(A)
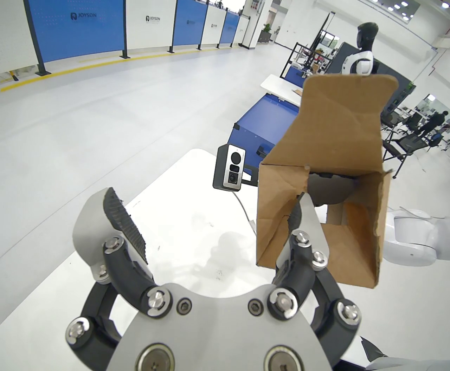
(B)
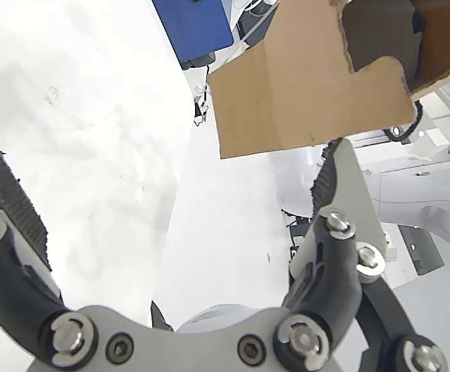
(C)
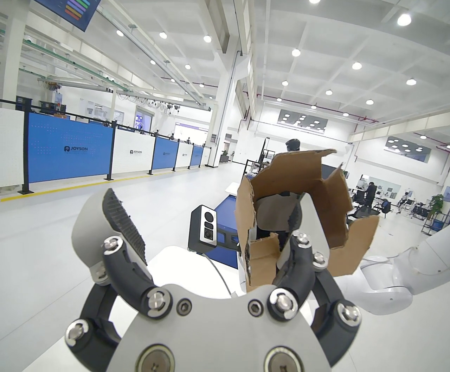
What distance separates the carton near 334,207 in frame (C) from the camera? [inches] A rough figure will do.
5 inches
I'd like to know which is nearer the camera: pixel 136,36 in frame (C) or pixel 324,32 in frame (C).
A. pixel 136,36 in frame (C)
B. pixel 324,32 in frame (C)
B
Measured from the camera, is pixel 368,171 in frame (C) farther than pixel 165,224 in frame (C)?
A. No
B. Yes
B
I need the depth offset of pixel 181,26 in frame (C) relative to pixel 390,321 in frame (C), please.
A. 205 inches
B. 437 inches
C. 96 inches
C
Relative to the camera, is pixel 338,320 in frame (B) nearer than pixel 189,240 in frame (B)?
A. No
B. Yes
B
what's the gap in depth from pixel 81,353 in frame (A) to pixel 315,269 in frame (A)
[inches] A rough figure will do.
1 inch
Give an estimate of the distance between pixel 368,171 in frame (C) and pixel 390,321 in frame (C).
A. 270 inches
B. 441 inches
A
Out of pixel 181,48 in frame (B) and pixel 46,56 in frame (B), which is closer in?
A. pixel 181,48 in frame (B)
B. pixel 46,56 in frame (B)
B
